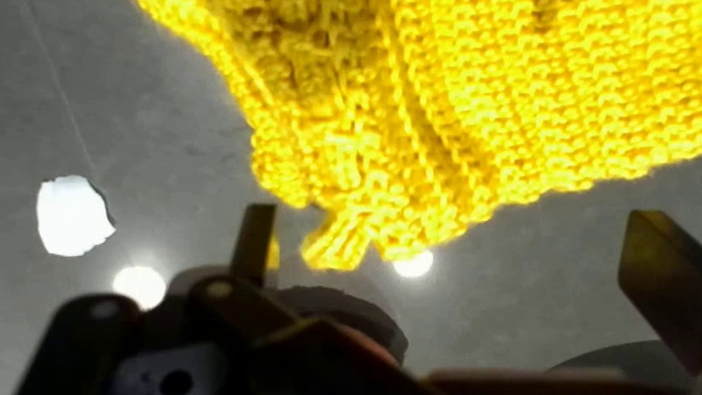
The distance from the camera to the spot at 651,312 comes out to 15.2cm.
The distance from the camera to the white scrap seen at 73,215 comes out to 29.8cm.
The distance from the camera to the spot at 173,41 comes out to 26.0cm.
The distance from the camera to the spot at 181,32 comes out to 23.8cm.
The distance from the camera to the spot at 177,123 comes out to 27.8cm.
